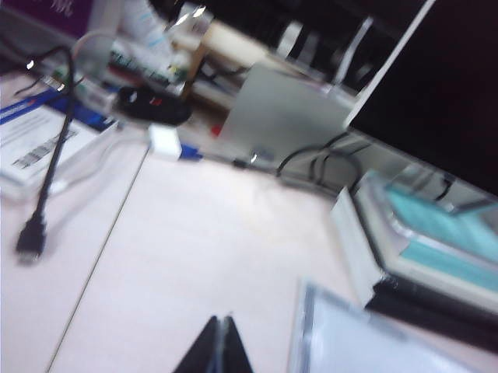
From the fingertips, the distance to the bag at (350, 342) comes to 349 millimetres.
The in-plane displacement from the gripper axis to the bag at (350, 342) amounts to 113 millimetres right and 264 millimetres down.
